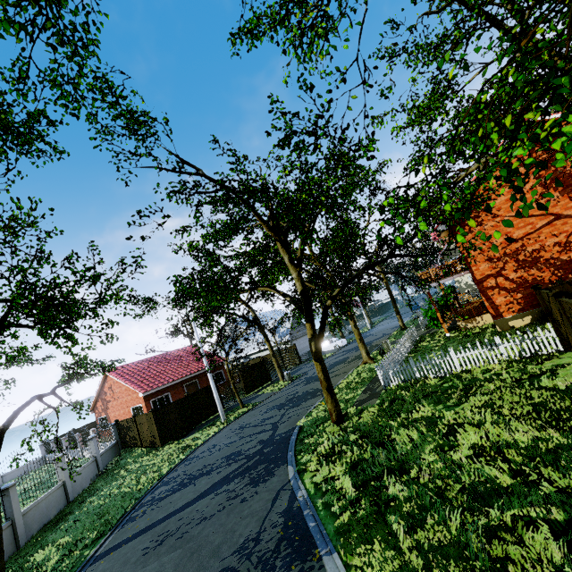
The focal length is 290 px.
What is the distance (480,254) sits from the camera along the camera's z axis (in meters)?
16.0

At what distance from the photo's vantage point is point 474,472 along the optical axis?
251 inches

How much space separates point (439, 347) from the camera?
697 inches

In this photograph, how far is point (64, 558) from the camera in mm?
9422

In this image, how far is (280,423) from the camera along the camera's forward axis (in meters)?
15.6

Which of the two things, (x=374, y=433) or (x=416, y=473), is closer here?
(x=416, y=473)

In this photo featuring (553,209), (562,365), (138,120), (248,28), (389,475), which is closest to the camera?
(389,475)

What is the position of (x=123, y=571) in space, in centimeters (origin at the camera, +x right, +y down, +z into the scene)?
(-439, 773, 774)

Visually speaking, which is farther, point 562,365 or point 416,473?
point 562,365

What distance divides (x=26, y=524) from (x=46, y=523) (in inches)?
50.6

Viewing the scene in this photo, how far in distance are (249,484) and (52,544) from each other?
7996mm

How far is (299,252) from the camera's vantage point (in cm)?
1285

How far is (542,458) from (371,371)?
1306 cm

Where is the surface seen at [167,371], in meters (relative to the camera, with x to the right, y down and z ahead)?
(-12.04, 8.68, 29.08)

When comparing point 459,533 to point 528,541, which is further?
point 459,533

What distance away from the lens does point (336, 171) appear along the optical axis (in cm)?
1043

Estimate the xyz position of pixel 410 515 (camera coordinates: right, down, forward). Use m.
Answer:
(2.53, 4.65, 5.80)

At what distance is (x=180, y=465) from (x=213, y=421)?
7041 mm

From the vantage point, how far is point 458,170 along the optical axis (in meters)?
5.41

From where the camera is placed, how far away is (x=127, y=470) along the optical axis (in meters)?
17.3

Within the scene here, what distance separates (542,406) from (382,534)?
18.3 ft

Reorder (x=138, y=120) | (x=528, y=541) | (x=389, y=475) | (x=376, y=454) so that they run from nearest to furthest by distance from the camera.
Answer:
1. (x=528, y=541)
2. (x=389, y=475)
3. (x=376, y=454)
4. (x=138, y=120)

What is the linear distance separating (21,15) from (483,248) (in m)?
19.9
